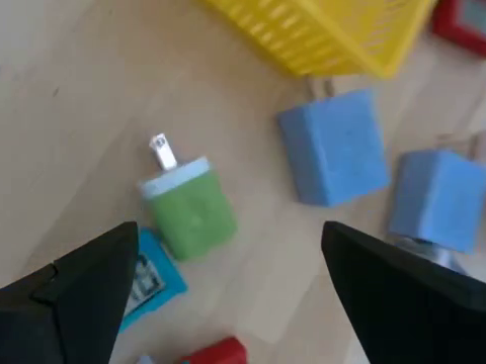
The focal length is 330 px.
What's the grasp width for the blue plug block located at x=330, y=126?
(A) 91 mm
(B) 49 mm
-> (B) 49 mm
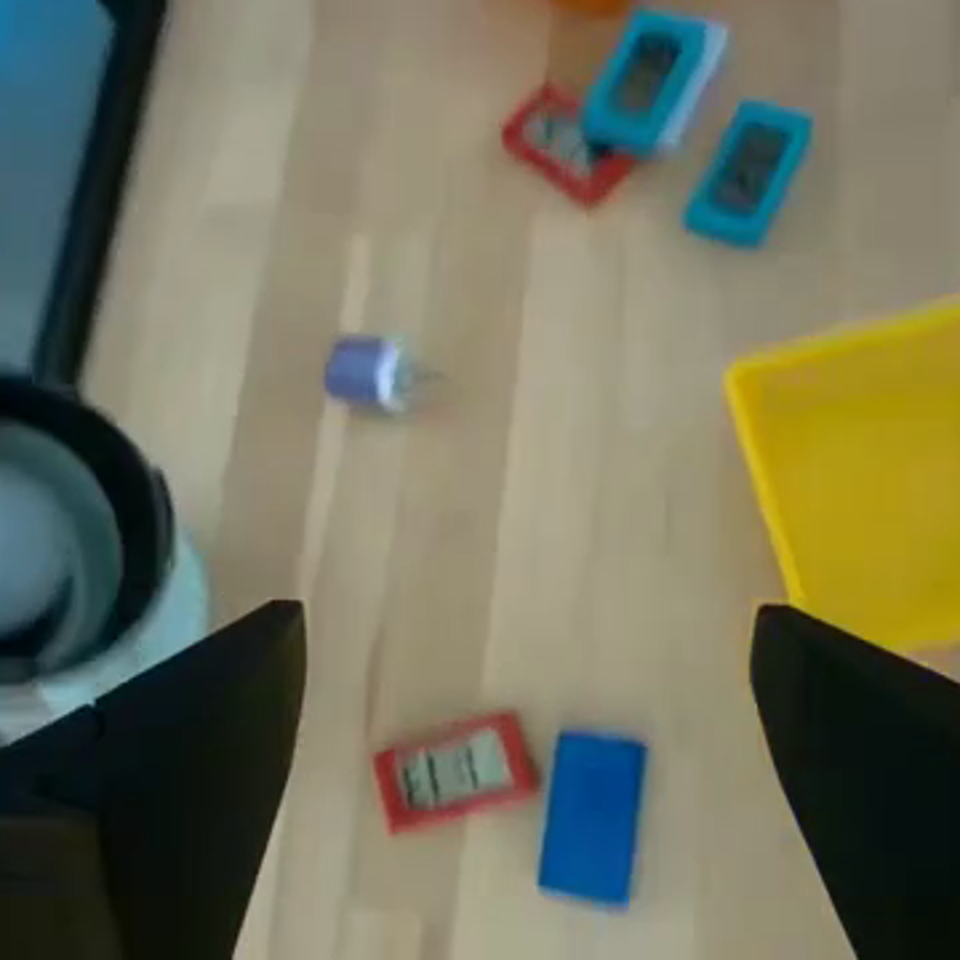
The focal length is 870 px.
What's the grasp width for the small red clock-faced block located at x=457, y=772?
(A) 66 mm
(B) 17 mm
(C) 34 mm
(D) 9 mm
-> (C) 34 mm
